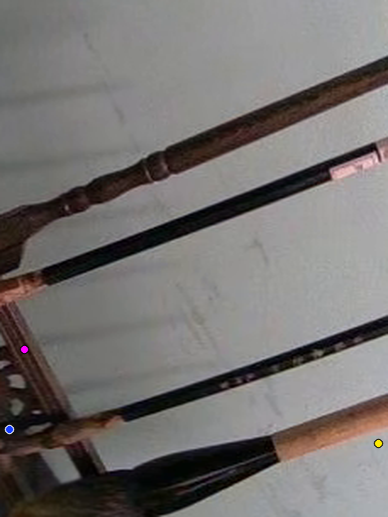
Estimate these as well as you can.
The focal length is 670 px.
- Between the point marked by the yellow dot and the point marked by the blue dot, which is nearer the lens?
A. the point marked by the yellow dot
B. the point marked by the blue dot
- B. the point marked by the blue dot
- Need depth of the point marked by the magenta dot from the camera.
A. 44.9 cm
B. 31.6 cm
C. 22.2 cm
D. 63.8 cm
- B. 31.6 cm
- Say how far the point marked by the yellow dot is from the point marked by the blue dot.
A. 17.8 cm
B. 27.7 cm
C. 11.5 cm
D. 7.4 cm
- B. 27.7 cm
